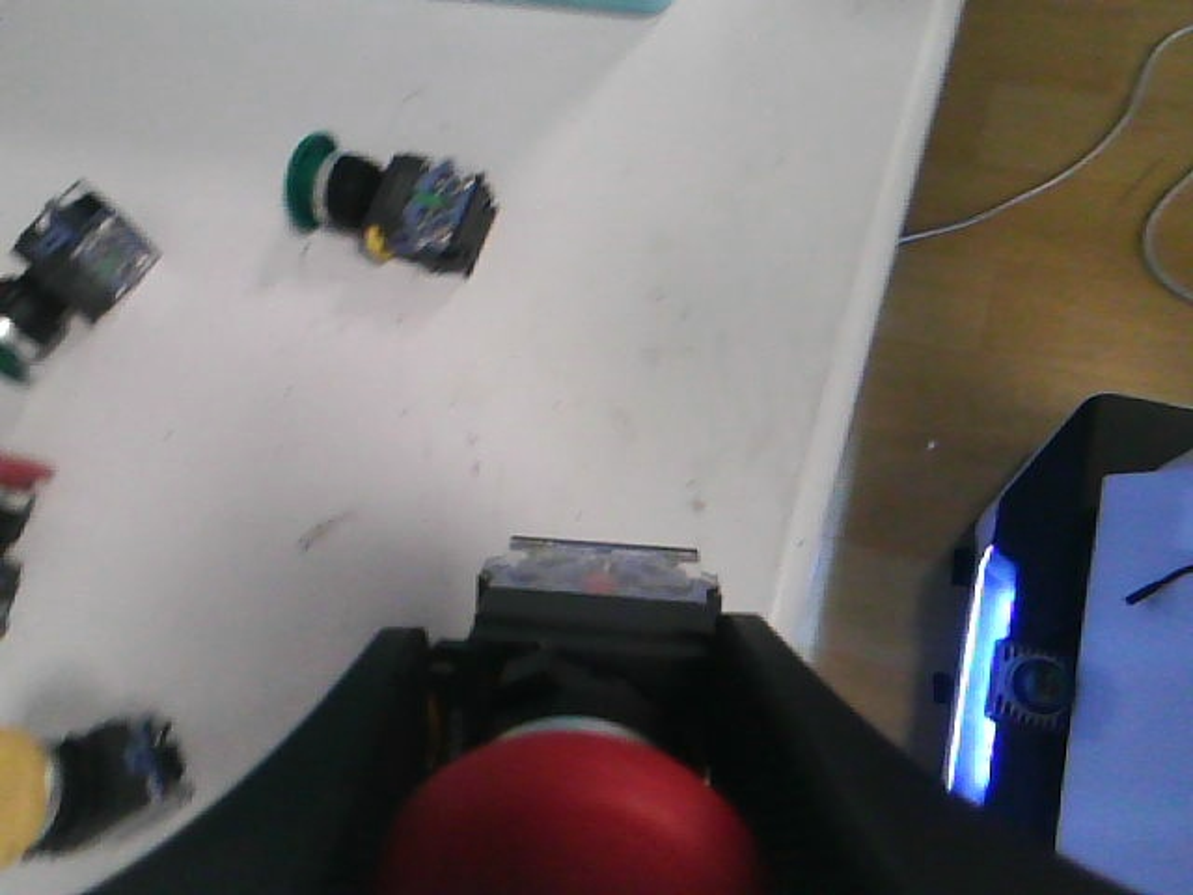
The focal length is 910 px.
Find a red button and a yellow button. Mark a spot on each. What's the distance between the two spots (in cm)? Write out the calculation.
Red button: at (569, 828), depth: about 7.2 cm
Yellow button: at (66, 793), depth: about 27.4 cm
Offset in the image plane: about 17.6 cm
Depth offset = 27.4 - 7.2 = 20.2 cm
Total distance = sqrt(offset in the image plane^2 + depth offset^2) = sqrt(17.6^2 + 20.2^2) = 26.8 cm
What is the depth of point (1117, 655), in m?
0.711
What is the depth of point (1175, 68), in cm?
112.7
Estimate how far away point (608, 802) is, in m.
0.073
